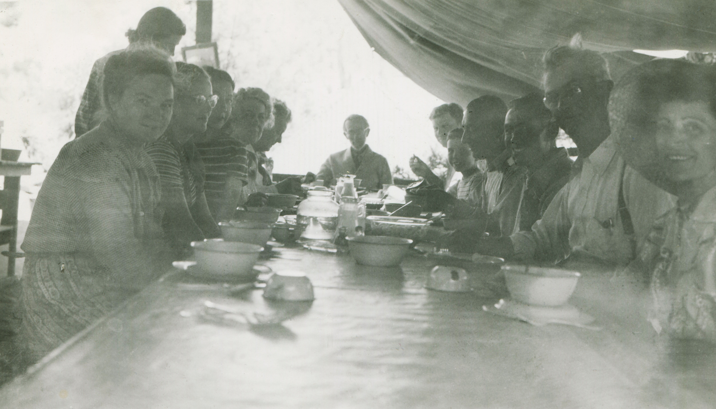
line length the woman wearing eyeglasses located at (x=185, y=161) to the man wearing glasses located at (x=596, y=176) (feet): 4.7
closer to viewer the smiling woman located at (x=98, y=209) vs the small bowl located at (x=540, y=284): small bowl
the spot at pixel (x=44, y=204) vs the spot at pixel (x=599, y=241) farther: spot at pixel (x=599, y=241)
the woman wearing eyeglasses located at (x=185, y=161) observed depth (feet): 8.9
